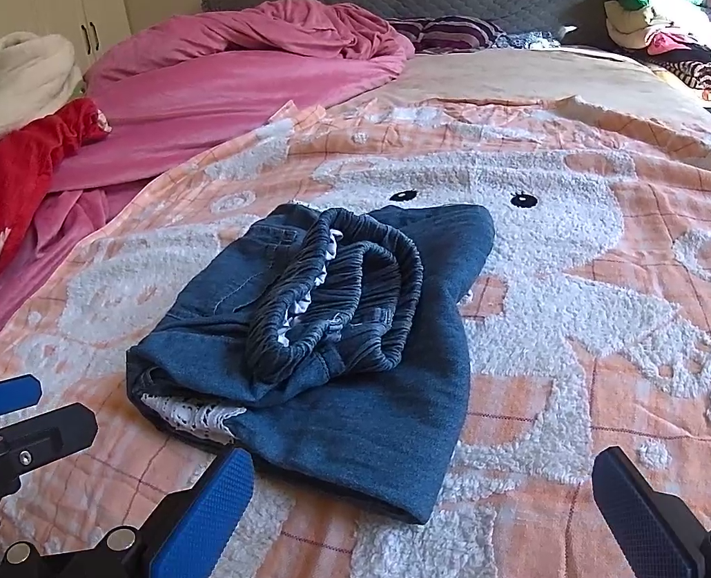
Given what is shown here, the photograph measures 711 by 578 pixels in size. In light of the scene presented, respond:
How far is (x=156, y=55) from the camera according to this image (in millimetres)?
678

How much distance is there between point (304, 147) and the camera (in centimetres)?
57.3

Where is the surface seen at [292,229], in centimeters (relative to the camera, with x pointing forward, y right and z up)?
(28.5, -4.3, 4.0)

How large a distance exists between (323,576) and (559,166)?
43.4 cm

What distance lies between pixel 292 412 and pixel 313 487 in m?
0.039

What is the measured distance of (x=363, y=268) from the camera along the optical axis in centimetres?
24.1

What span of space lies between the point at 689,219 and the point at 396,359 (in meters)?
0.305

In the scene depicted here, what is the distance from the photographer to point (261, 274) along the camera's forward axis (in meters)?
0.269

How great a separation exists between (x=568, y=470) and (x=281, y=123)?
29.01 inches

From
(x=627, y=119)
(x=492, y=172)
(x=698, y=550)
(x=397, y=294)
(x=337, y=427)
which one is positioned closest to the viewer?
(x=698, y=550)

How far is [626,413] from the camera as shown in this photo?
171 mm

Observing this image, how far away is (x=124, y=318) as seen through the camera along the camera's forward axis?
36.2 centimetres

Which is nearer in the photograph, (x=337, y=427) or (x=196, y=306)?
(x=337, y=427)

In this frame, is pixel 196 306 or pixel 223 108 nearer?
pixel 196 306

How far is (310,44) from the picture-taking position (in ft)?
2.784

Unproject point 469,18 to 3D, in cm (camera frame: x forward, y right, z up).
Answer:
(152.6, 43.8, 119.7)

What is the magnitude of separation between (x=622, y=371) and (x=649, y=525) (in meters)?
0.152

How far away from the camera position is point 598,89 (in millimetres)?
754

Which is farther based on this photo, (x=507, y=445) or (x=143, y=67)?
(x=143, y=67)

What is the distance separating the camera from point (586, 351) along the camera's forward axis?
0.687 ft

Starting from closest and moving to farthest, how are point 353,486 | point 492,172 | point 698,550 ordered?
point 698,550, point 353,486, point 492,172

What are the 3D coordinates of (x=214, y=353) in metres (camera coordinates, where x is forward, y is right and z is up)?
(0.207, -0.073, -0.031)

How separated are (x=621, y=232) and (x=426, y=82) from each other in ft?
2.675
